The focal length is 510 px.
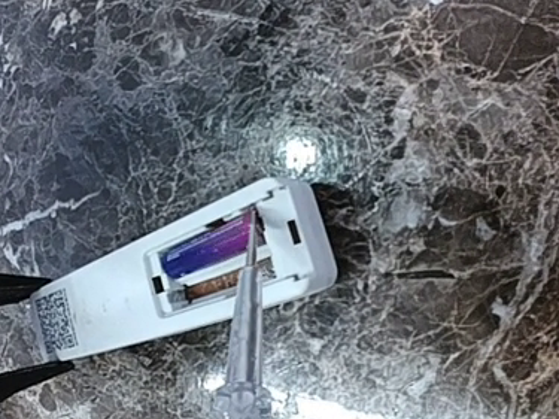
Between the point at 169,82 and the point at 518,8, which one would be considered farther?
the point at 169,82

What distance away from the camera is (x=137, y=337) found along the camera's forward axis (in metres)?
0.175

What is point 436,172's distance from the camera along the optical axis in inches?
5.65

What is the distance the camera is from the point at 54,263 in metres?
0.235

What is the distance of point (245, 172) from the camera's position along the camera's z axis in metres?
0.177

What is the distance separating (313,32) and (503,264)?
9.5cm

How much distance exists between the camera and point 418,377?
145 mm

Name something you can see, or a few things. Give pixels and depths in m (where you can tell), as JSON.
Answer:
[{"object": "purple battery", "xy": [207, 251], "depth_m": 0.161}, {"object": "clear-handled screwdriver", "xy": [243, 345]}]

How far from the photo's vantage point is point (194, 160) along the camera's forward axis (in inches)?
7.44

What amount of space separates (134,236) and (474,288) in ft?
0.441

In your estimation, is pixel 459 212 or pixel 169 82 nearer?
pixel 459 212

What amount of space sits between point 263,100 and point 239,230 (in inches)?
1.90

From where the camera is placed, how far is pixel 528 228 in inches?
5.10

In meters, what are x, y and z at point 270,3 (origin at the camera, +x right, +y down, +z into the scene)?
(-0.002, -0.073, 0.172)

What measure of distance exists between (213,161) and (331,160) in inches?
1.85

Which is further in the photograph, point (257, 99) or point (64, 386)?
point (64, 386)

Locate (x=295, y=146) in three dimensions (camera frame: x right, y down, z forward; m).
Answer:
(0.005, -0.021, 0.167)

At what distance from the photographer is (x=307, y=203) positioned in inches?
5.92
